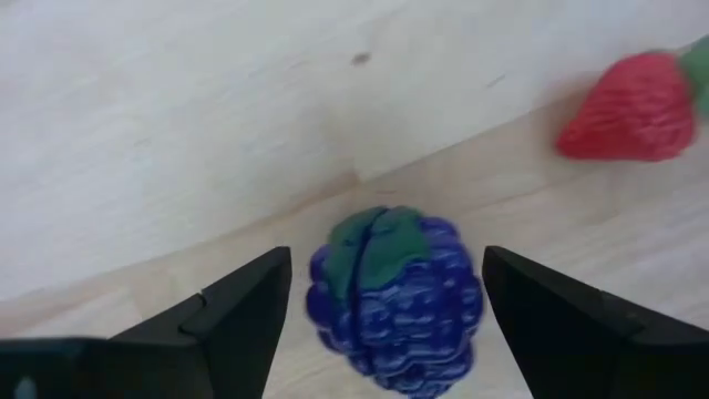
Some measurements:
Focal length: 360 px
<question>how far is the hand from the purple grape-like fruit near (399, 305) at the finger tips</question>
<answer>about 2.2 centimeters</answer>
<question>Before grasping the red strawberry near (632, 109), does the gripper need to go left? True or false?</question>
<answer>false</answer>
